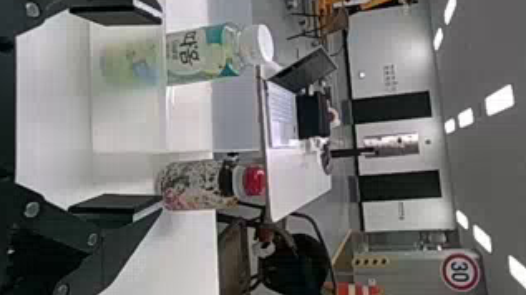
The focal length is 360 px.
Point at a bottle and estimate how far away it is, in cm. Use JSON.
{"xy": [209, 52], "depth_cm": 34.8}
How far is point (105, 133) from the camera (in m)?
0.36
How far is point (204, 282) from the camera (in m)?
0.54
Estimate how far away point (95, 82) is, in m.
0.37
